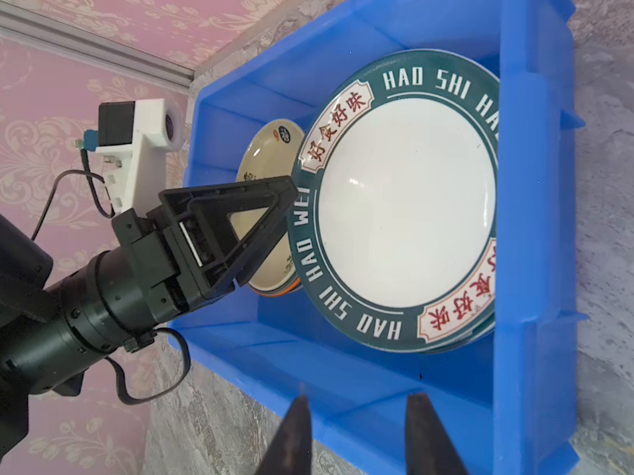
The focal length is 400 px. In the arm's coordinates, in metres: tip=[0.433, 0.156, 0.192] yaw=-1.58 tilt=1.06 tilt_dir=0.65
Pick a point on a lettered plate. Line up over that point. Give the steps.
Lettered plate: at (391, 220)
Spot straight below the gripper: (512, 380)
Gap right in the image ≈ -0.099 m
Gap up in the image ≈ 0.079 m
Image right, in the arm's axes = (cos(yaw), sin(yaw)) = (cos(-1.58), sin(-1.58)) = (-0.009, -1.000)
Image up, in the arm's axes = (-sin(yaw), cos(yaw)) = (1.000, -0.009)
Move = gap right × image right + gap up × image up = -0.099 × (-0.009, -1.000) + 0.079 × (1.000, -0.009) = (0.080, 0.098) m
New position = tip + move = (0.433, 0.156) + (0.080, 0.098) = (0.513, 0.254) m
Distance to move = √(0.080² + 0.098²) = 0.127 m
Lined up to begin with (within 0.02 m)? 0.127 ≥ 0.02, so no
